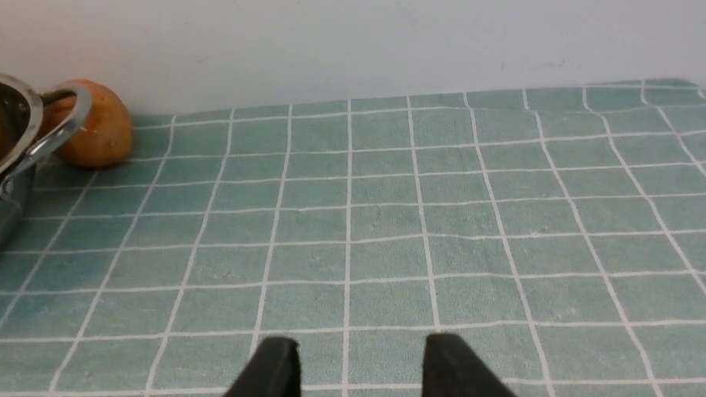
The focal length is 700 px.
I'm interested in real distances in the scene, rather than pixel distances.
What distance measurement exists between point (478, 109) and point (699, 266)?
229 mm

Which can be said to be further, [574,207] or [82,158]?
[82,158]

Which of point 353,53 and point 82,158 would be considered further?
point 353,53

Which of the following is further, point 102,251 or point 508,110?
point 508,110

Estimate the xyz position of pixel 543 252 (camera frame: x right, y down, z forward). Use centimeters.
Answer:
(11.0, 3.2, 41.2)

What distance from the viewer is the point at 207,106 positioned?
1.959 feet

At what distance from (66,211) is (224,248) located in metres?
0.129

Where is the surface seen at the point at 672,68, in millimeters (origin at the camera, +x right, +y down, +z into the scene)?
(258, -105, 582)

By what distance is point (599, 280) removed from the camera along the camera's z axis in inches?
15.27

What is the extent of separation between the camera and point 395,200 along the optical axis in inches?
18.56

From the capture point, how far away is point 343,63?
57.7 cm

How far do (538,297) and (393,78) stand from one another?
265mm

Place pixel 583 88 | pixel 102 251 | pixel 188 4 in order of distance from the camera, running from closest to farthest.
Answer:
pixel 102 251 < pixel 188 4 < pixel 583 88

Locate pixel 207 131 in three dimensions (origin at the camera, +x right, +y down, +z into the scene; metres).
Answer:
(-0.119, -0.055, 0.575)

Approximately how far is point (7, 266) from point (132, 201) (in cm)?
9.2

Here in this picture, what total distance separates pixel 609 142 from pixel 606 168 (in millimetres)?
38

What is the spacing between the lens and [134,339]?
1.213 feet

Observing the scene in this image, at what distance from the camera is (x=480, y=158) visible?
0.511 m

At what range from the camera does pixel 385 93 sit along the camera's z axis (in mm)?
594

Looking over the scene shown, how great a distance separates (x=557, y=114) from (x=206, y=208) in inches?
11.12

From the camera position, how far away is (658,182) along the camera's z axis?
18.50 inches

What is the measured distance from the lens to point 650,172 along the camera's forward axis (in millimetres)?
480

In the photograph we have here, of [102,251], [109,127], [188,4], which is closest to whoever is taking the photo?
[102,251]
